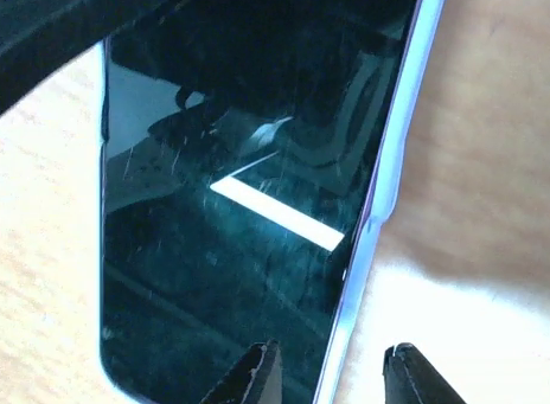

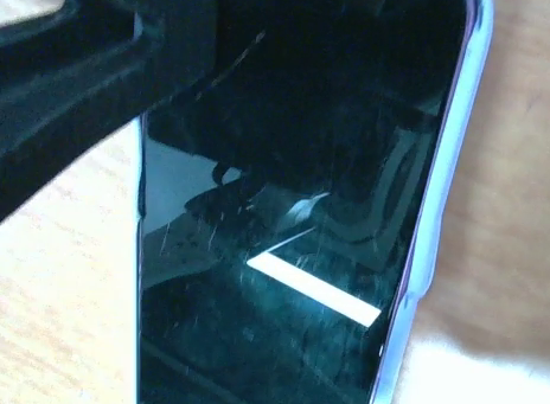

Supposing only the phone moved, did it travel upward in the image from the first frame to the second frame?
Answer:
No.
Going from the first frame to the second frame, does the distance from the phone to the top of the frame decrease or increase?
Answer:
Increase.
